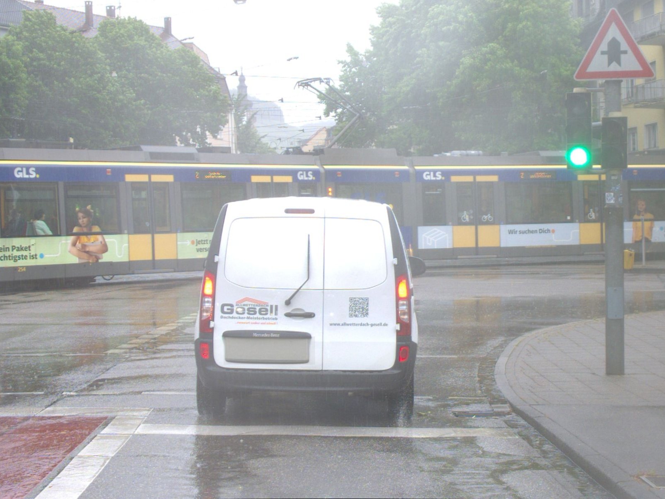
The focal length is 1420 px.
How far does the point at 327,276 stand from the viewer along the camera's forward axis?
35.0 feet

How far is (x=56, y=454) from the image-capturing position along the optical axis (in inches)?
377

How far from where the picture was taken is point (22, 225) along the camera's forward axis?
106ft

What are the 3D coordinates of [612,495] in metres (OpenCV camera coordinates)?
(1.64, 1.44, 8.39)

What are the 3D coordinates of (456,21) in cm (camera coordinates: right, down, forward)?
(549, -1004, 6322)

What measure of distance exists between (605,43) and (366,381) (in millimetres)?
5569

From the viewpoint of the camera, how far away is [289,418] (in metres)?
10.7

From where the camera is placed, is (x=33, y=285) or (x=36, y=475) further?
(x=33, y=285)

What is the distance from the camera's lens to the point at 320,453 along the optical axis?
9.89 m

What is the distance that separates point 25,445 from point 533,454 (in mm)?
3524

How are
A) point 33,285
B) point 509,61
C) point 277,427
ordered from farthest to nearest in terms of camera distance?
point 509,61 → point 33,285 → point 277,427

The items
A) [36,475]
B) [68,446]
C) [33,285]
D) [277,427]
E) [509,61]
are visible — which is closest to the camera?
[36,475]

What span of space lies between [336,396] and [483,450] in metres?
1.18

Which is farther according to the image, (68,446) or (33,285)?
(33,285)

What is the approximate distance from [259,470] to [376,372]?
3.74ft

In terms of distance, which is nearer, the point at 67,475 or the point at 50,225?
the point at 67,475

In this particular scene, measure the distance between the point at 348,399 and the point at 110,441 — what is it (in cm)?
182

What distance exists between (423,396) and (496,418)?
1365 millimetres

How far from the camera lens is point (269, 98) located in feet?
35.1

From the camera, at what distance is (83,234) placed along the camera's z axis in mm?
33429

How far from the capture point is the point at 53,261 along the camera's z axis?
32.9 metres

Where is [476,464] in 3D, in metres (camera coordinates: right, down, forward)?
(0.96, 1.42, 9.51)

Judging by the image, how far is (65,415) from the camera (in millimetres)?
11381
